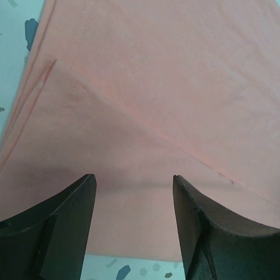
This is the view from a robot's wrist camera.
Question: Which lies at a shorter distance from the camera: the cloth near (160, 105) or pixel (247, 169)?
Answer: The cloth near (160, 105).

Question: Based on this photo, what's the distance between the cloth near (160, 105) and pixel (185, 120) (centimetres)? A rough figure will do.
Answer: 4 centimetres.

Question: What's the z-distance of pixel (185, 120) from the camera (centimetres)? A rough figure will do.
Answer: 23 centimetres.

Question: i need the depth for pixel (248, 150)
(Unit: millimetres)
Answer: 294 millimetres.

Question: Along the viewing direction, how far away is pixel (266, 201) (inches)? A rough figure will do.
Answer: 13 inches.

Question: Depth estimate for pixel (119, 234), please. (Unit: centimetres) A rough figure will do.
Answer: 21 centimetres.

